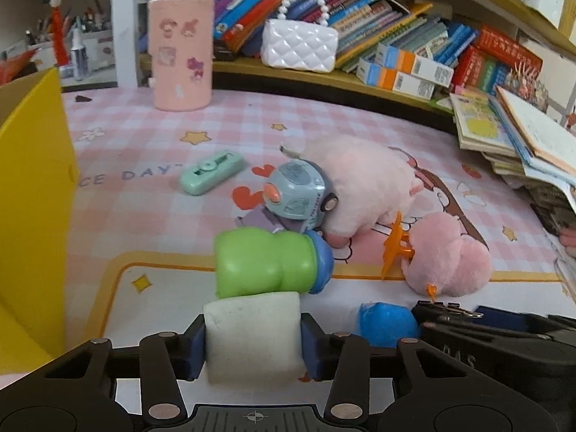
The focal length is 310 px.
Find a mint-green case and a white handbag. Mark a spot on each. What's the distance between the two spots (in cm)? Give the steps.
Mint-green case: at (212, 172), depth ≈ 27.9 cm
White handbag: at (299, 44), depth ≈ 43.7 cm
Offset across the image ≈ 28.9 cm
Depth offset = 43.7 − 27.9 = 15.8 cm
Distance = √(offset across the image² + depth offset²) = √(28.9² + 15.8²) = 32.9 cm
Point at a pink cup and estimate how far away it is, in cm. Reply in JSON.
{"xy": [180, 54], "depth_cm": 34.0}
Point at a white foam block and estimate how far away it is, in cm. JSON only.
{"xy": [253, 335], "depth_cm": 13.6}
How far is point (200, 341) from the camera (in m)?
0.122
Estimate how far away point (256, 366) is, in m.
0.132
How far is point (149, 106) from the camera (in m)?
0.413
